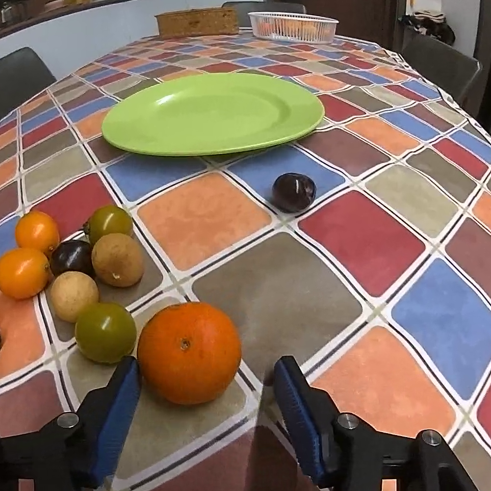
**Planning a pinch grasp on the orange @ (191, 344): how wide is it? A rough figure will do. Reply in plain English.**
4 cm or so.

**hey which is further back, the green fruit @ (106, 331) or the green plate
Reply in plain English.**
That's the green plate.

